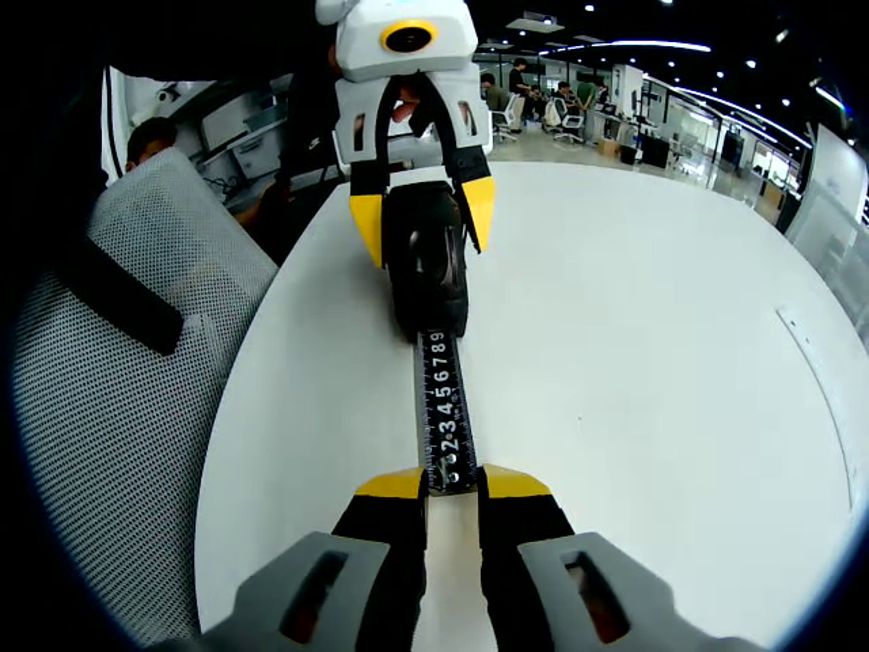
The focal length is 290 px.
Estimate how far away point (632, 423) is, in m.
0.135
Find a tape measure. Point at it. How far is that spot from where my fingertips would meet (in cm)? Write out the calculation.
Where the fingertips would meet: pixel (454, 466), depth ≈ 12.5 cm
Tape measure: pixel (444, 420), depth ≈ 13.7 cm
Ahead = object depth − fingertip depth = 13.7 − 12.5 = 1.2 cm
Right of the fingertips ≈ -0.4 cm
Down from the fingertips ≈ -2.0 cm
Total distance = √(ahead² + right² + down²) = √(1.2² + (-0.4)² + (-2.0)²) = 2.4 cm
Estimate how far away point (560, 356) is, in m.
0.171
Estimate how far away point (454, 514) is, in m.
0.116
